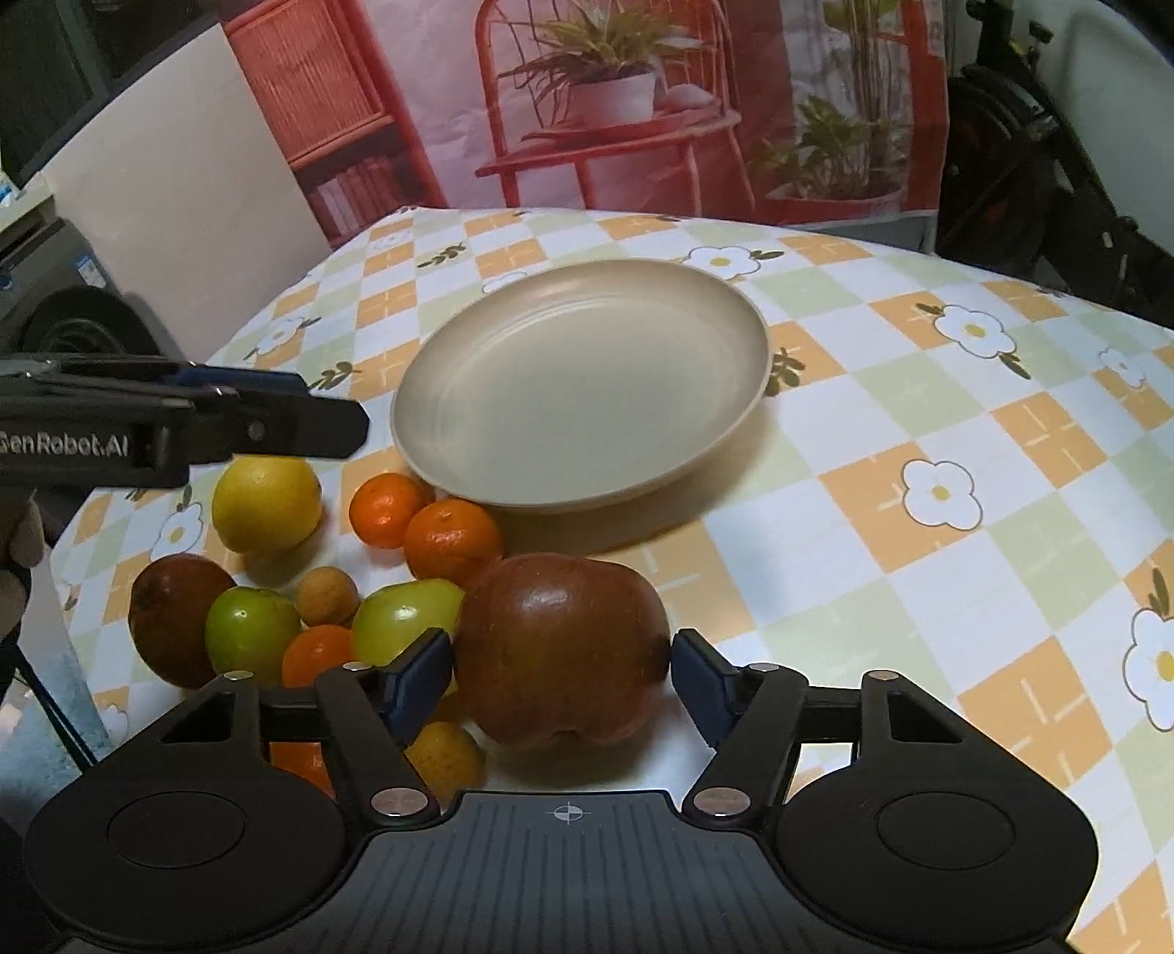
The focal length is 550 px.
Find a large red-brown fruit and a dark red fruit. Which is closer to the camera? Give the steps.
Large red-brown fruit: at (562, 646), depth ≈ 12.6 cm
Dark red fruit: at (173, 617), depth ≈ 19.5 cm
Compare the depths: 12.6 < 19.5
Closer: large red-brown fruit
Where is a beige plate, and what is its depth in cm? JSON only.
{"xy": [580, 382], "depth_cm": 28.3}
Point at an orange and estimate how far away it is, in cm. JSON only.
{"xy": [316, 654], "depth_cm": 18.6}
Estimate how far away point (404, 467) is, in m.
0.285
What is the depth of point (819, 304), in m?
0.290
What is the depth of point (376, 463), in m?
0.294
